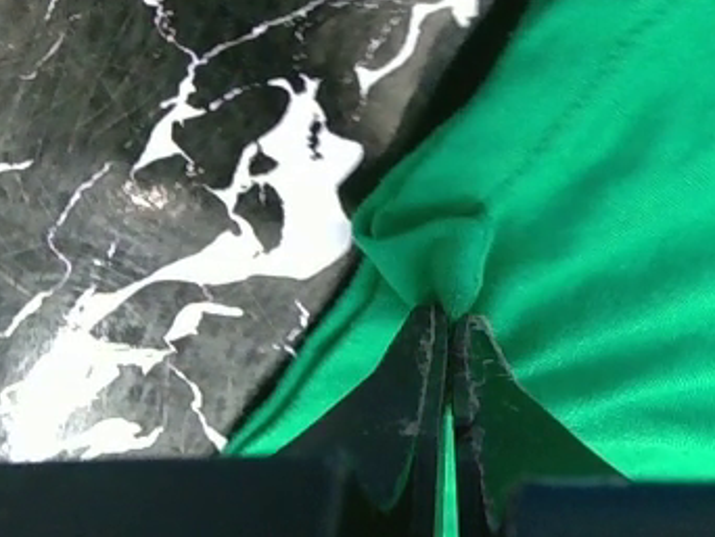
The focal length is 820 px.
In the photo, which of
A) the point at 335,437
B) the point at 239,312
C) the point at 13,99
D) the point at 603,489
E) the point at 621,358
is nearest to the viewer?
the point at 603,489

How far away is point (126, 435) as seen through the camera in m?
0.166

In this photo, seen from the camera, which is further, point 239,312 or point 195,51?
point 239,312

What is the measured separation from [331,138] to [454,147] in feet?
0.067

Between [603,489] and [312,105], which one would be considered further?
[312,105]

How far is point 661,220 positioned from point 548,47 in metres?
0.048

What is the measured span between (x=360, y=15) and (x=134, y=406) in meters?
0.087

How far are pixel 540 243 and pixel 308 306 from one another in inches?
1.77

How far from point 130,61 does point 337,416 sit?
5.8 cm

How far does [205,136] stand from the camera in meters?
0.127

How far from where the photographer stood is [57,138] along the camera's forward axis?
0.123 meters

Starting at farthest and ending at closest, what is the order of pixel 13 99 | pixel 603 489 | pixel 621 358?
pixel 621 358 → pixel 13 99 → pixel 603 489

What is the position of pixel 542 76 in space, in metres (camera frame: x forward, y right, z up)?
(0.129, 0.030, 0.031)

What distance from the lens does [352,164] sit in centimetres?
13.7

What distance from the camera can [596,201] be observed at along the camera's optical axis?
149 mm

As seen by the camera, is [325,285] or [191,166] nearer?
[191,166]

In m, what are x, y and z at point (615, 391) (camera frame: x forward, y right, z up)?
(0.180, 0.058, -0.028)

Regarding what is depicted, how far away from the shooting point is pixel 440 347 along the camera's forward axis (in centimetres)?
12.4

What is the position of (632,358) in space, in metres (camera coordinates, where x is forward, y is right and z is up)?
(0.175, 0.061, -0.020)

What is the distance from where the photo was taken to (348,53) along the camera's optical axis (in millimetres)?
123

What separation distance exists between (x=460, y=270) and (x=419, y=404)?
4.7 centimetres

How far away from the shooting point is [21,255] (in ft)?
0.441

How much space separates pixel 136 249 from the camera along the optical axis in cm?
13.9
